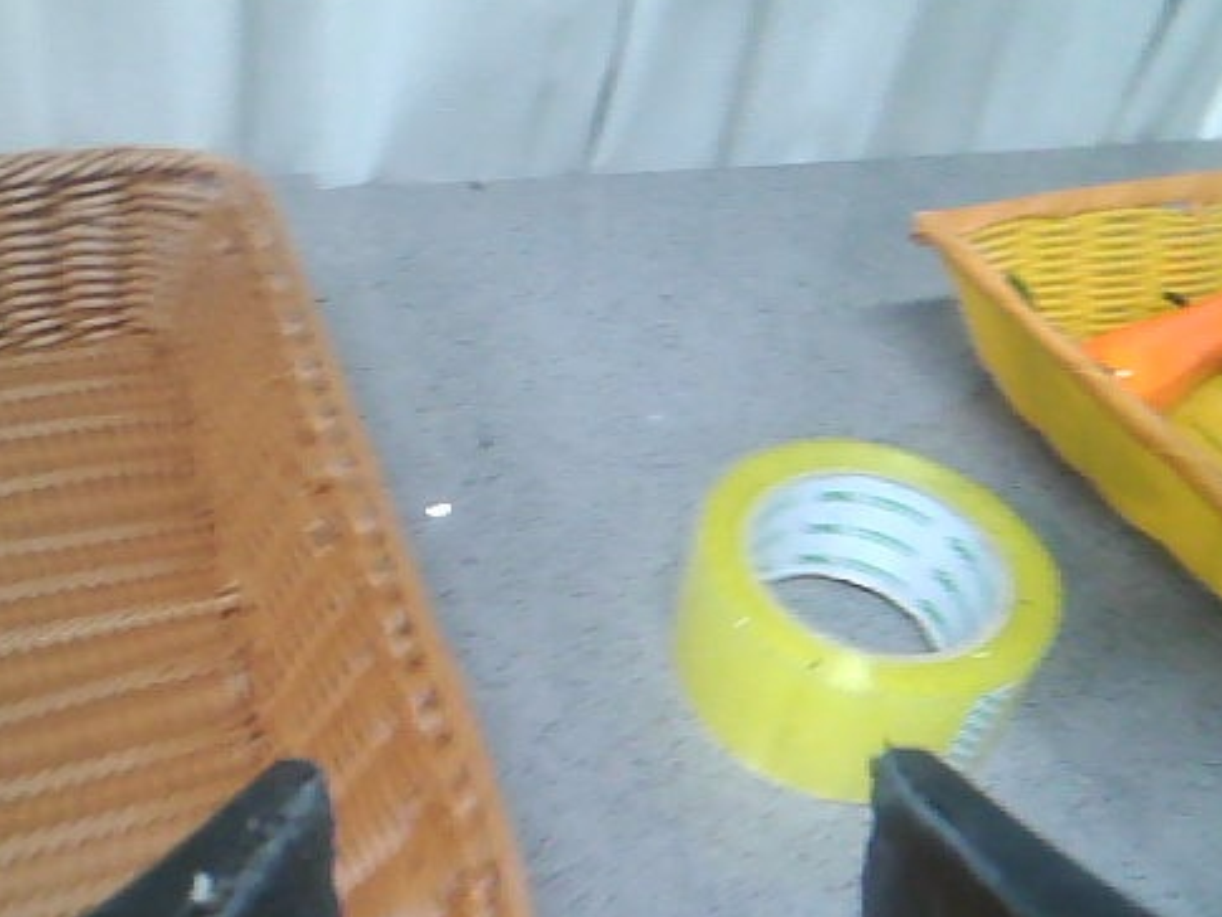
> Is the breadth of the yellow tape roll smaller than 0.2 metres?
Yes.
